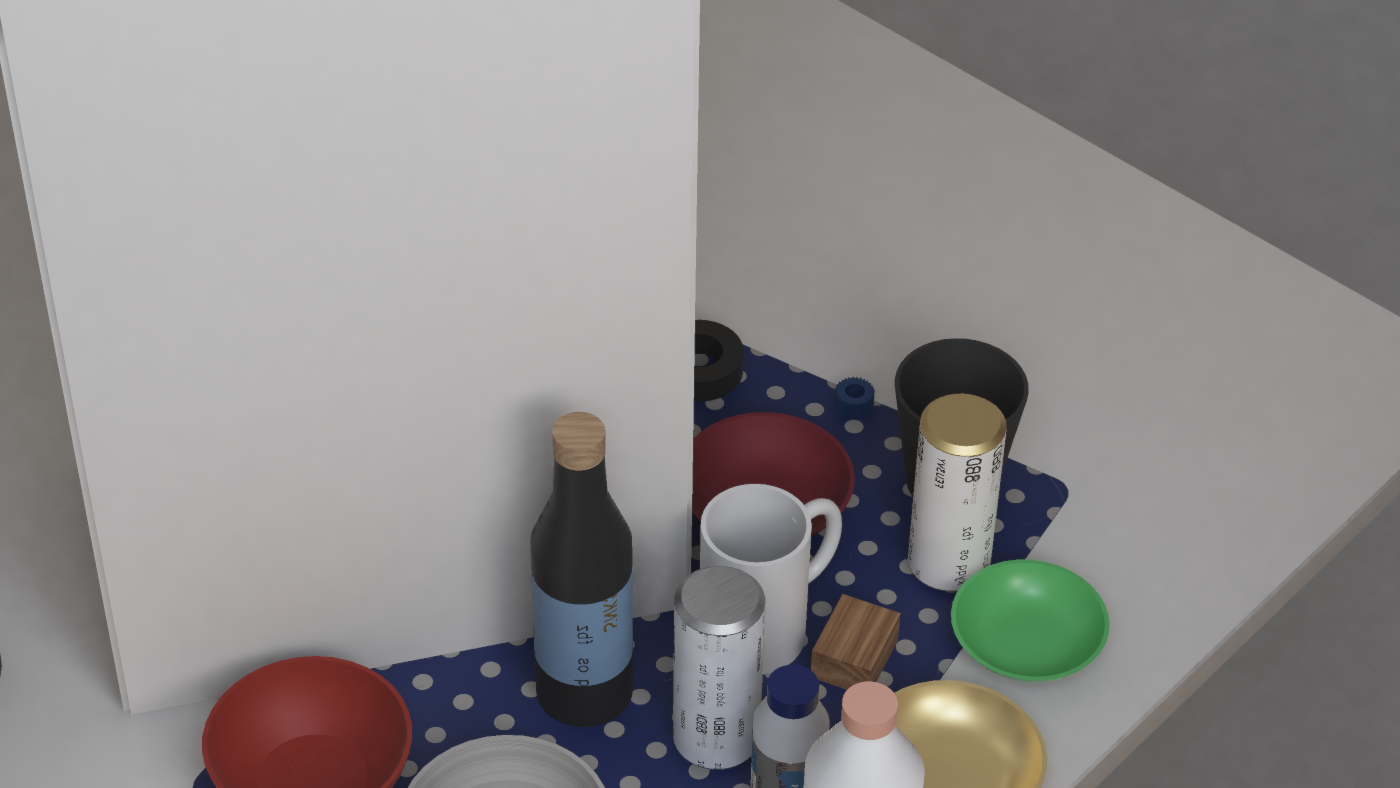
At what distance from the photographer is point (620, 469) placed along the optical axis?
6.128 feet

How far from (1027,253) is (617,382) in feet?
1.628

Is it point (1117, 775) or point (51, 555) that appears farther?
point (1117, 775)

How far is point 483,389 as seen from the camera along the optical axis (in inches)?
70.47

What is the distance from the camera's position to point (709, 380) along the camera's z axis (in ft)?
6.860

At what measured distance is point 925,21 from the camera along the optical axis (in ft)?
12.530

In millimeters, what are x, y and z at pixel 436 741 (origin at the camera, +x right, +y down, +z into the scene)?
(-161, 212, 1897)

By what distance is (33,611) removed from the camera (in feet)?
6.456

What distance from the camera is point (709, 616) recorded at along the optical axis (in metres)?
1.794

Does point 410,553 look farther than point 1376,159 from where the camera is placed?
No

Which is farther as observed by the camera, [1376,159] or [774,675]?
[1376,159]

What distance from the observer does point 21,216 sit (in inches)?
87.68

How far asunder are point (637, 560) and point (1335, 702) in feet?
4.397

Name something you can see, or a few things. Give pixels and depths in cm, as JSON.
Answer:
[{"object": "block", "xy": [855, 643], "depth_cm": 192.3}, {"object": "mug", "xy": [771, 555], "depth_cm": 195.0}]

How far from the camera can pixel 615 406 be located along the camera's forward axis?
1.828 metres

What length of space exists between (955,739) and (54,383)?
0.667 meters

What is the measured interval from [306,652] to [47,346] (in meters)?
0.359

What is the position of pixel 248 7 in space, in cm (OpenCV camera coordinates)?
(-22.6, -19.3, 155.7)
